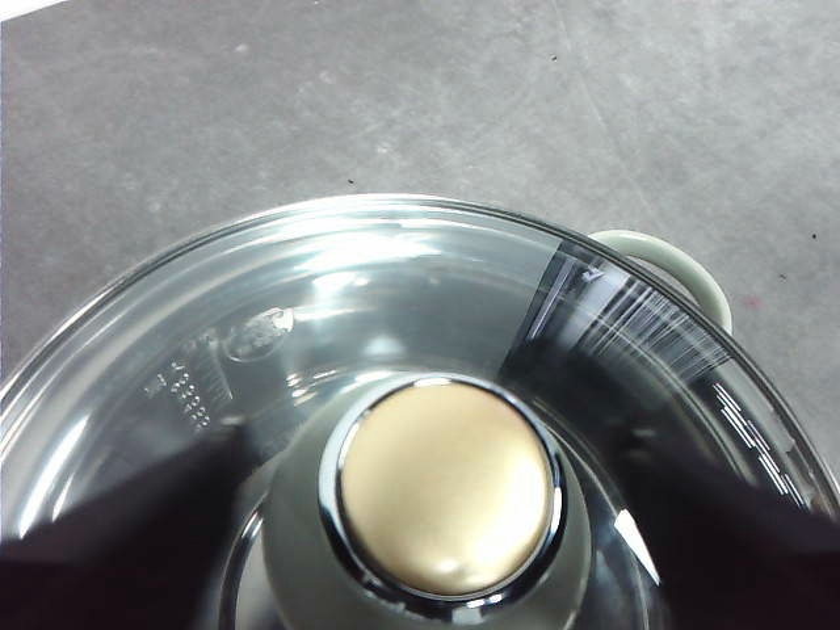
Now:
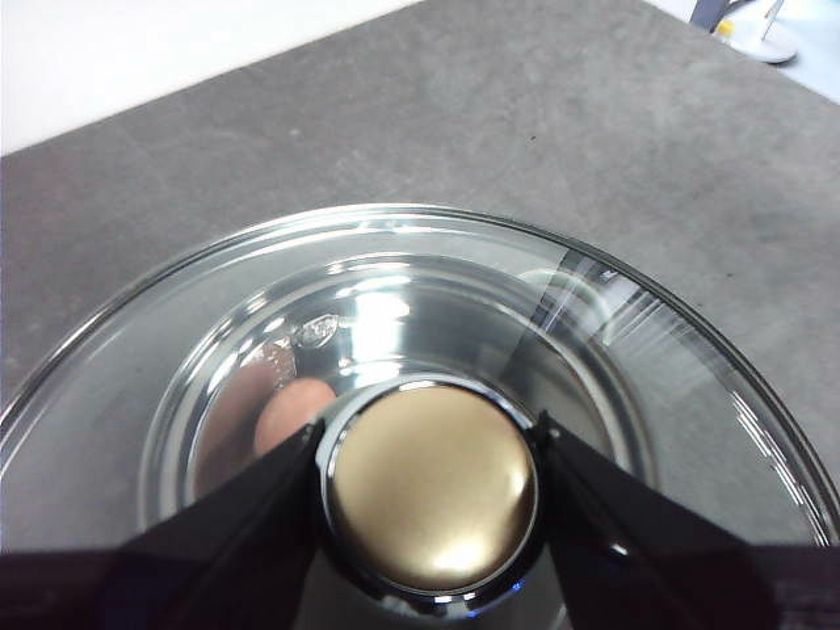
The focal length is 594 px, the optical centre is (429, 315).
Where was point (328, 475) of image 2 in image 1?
moved
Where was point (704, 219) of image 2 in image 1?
[776, 164]
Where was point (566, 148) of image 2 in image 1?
[597, 72]
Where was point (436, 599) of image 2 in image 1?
moved
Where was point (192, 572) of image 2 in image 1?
on the gripper
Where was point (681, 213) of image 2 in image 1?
[748, 156]
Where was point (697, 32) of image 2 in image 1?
out of view
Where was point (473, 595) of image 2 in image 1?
moved
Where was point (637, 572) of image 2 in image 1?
on the gripper
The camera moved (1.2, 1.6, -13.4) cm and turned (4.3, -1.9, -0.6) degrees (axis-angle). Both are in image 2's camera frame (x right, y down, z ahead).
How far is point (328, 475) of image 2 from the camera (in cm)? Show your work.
Match in image 1: it moved, so can't triangulate
Depth ≈ 10.4 cm
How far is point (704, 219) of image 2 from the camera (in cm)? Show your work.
Match in image 1: (776, 164)
Lens distortion: small
With the camera's turn undone = (776, 164) rotated by (-4.3, 1.9, 0.6) degrees = (798, 212)
Disparity in x = 798 - 704 = 94 px
Pixels from centre = 798 - 429 = 369 px
Depth = (focal length · move right - pixels from centre · move ahead) / disparity = (594 · 1.2 - 369 · (-13.4)) / 94 = (712.8 - (-4944.6)) / 94 = 5657.4 / 94 = 60.2 cm
